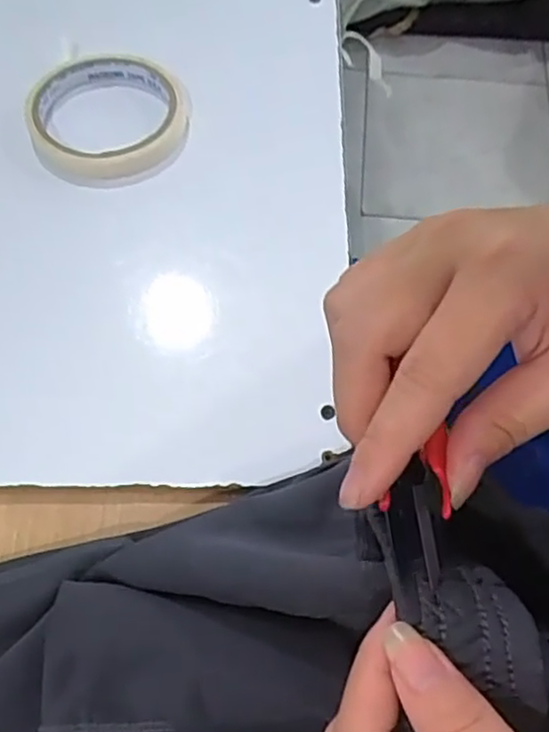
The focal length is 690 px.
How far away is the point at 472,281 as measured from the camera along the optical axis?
19.6 cm

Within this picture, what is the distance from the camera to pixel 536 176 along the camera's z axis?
1.491 m

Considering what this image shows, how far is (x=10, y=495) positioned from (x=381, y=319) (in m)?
0.222

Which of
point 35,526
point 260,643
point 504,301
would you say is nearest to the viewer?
point 504,301

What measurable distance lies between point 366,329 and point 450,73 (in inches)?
59.60

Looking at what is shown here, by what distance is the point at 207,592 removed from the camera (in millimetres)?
267

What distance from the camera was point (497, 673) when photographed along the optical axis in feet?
0.616

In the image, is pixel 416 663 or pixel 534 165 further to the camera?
pixel 534 165

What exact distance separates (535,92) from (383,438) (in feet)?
5.224

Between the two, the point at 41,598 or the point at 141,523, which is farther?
the point at 141,523

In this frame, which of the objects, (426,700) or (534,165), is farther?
(534,165)

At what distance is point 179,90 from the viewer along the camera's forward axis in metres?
0.448

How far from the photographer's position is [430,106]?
1.494 m

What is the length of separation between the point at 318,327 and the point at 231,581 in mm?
881

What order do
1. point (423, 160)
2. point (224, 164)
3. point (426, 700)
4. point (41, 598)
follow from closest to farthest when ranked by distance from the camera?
point (426, 700), point (41, 598), point (224, 164), point (423, 160)

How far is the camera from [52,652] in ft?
0.907

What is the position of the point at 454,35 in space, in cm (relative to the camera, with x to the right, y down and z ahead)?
(40.5, -73.3, 158.9)

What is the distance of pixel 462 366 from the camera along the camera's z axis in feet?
0.639

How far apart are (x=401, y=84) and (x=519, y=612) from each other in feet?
4.817

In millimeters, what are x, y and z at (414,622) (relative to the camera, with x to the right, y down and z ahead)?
(40, 73, 190)

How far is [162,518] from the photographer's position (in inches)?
13.17

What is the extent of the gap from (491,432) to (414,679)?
7.6cm

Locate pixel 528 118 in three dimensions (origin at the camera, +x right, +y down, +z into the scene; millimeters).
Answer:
(556, -534, 1528)
